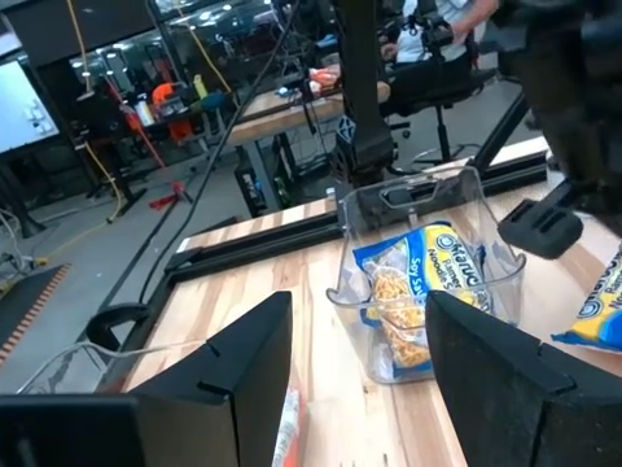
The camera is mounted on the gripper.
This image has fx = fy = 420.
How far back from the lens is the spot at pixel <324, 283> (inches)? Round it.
23 in

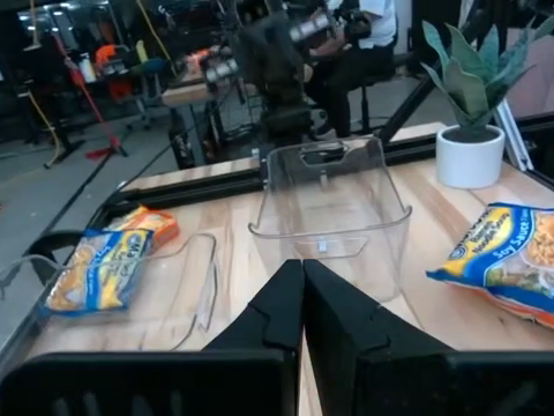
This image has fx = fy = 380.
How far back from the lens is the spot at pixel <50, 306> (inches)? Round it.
18 in

